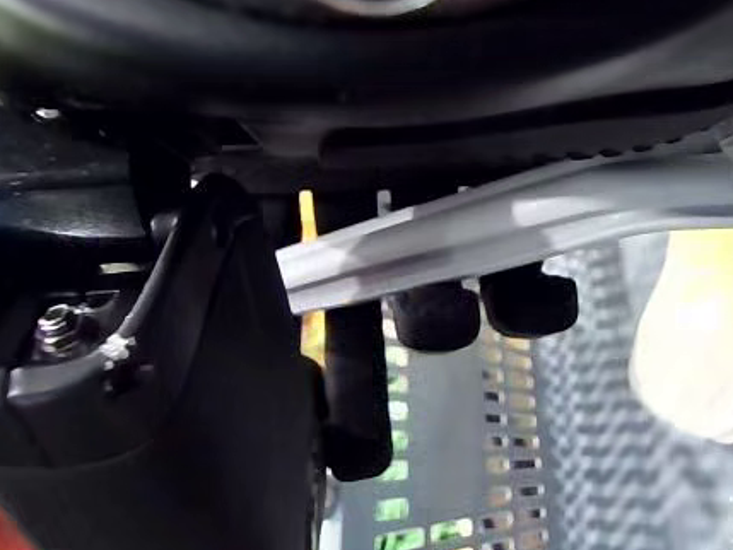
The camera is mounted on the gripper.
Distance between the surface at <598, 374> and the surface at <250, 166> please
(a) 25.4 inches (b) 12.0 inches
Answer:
b
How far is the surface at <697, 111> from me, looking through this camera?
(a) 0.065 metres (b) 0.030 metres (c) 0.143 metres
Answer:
a
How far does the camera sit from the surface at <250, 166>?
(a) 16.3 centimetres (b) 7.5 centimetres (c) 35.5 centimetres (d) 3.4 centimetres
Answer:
b
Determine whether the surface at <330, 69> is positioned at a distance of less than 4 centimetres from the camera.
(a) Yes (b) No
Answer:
b
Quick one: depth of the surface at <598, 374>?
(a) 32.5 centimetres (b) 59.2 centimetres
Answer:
a
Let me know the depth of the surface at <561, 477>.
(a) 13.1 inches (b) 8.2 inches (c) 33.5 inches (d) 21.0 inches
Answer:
a
